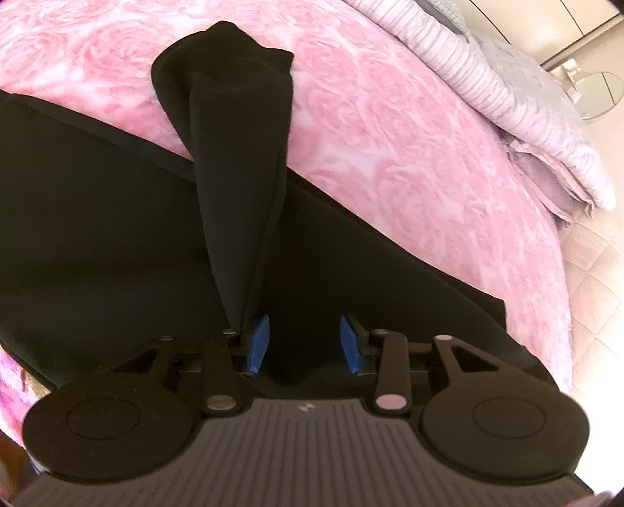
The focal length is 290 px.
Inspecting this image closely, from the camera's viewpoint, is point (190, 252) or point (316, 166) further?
point (316, 166)

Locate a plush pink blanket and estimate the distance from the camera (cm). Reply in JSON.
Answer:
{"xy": [390, 129], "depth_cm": 35.7}

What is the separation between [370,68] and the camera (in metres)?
0.398

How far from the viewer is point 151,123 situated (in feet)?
0.627

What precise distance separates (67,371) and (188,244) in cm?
11.4

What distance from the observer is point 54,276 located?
0.127 meters

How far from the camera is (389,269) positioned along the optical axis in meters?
0.232

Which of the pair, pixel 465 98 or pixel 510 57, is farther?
pixel 510 57

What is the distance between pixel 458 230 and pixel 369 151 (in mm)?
167

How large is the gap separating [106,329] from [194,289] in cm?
6.2

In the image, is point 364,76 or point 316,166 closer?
point 316,166

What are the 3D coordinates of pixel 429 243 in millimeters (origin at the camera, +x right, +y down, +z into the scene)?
(139, -15, 320)

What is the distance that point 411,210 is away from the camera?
0.320 meters

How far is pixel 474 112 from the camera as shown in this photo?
0.590 metres

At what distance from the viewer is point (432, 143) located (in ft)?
1.339

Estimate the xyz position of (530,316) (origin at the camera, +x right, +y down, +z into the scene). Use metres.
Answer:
(0.428, 0.117, 0.442)

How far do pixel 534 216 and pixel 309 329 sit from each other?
29.26 inches

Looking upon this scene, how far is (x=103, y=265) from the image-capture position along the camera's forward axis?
0.484 feet
